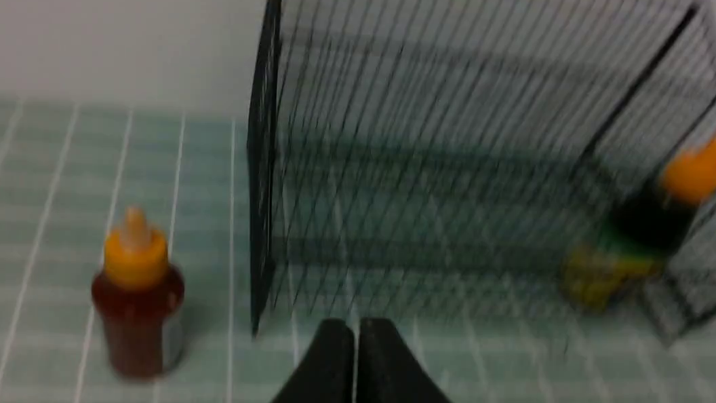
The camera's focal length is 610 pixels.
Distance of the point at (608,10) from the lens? 57.1 centimetres
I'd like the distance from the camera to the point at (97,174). 50.2 centimetres
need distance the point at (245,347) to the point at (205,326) 3.3 centimetres
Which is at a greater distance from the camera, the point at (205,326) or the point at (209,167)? the point at (209,167)
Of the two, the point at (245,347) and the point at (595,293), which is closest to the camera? the point at (245,347)
